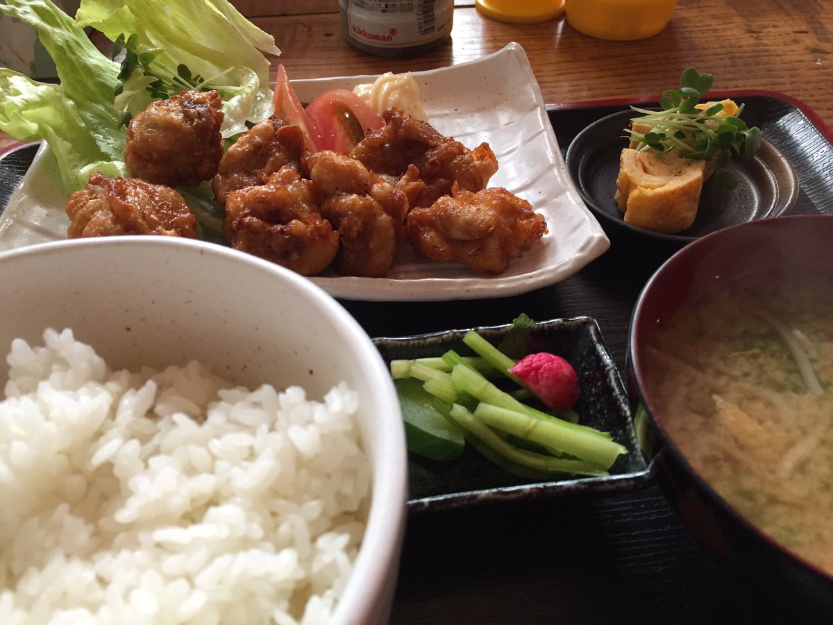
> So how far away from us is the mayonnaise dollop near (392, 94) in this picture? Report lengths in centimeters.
44.7 centimeters
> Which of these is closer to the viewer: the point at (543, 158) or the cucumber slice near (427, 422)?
The cucumber slice near (427, 422)
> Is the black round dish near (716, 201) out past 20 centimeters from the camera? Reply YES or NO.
YES
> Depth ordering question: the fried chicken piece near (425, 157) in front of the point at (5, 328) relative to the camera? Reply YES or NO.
NO
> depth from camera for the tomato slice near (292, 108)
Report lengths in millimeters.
444 millimeters
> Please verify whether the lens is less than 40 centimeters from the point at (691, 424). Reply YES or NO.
YES
